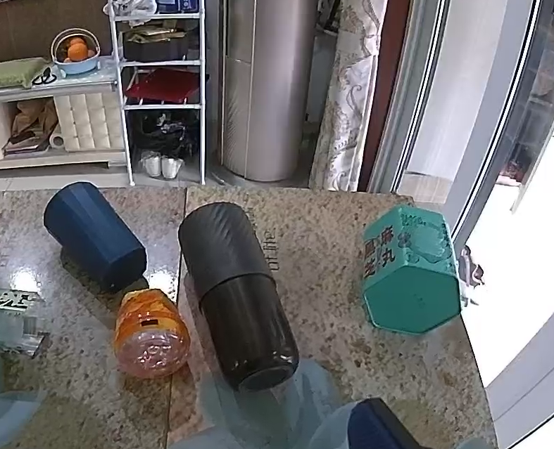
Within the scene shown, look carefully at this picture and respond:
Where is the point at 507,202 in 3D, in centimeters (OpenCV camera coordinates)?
(119.2, -14.6, 198.4)

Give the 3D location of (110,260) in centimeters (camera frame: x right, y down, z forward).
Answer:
(-15.9, 3.3, 39.2)

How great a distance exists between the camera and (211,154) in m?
1.84

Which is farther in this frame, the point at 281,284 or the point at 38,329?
the point at 281,284

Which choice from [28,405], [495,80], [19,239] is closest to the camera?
[28,405]

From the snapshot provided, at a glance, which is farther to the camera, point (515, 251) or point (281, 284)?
point (515, 251)

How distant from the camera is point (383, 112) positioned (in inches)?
63.74

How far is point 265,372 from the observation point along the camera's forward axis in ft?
1.09

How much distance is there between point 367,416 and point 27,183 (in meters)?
1.98

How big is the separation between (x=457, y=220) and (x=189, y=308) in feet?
3.24

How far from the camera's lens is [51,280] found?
42.7 centimetres

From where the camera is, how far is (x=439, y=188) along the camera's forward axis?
1.84 meters

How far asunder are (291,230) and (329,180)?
3.975ft

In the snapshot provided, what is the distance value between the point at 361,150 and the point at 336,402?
137.9 cm

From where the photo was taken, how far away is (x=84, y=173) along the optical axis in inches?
69.50

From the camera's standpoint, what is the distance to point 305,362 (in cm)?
40.0

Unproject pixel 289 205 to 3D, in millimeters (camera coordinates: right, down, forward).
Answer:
(17, -25, 570)

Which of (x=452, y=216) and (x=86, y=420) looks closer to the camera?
(x=86, y=420)

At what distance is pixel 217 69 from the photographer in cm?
162.6

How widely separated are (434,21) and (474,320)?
40.94 inches

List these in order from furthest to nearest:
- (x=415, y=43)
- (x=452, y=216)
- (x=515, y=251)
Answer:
(x=515, y=251)
(x=415, y=43)
(x=452, y=216)

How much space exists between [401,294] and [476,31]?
56.23 inches

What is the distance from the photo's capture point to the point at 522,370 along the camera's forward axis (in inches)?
32.39
